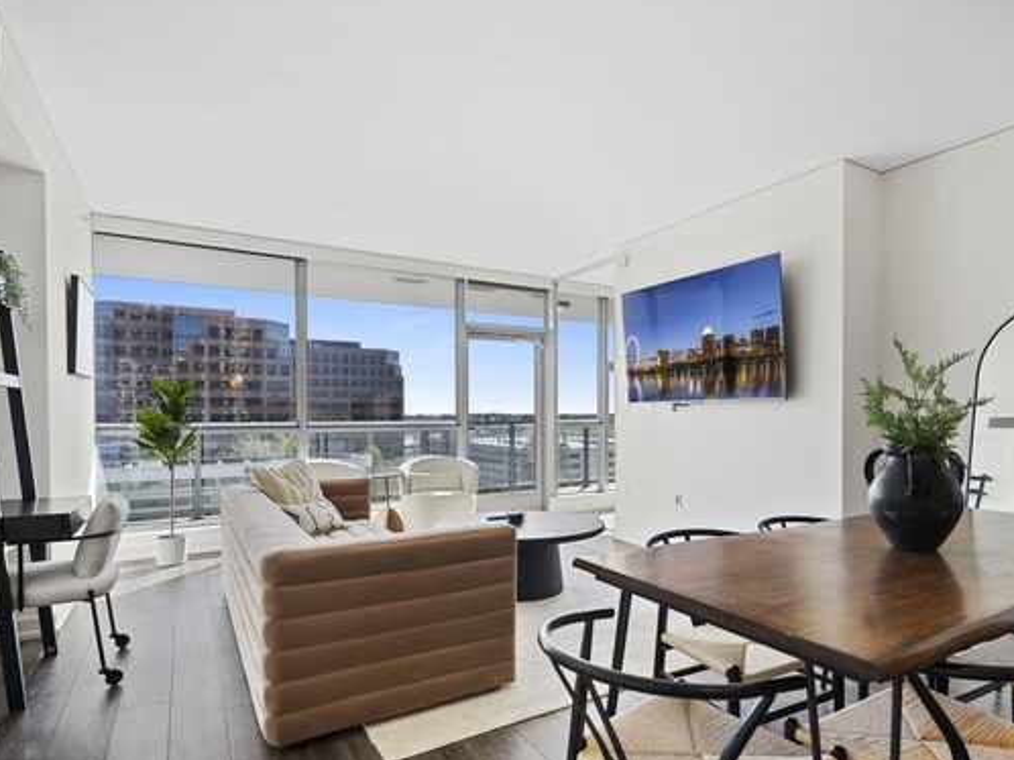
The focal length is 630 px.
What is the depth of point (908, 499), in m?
1.854
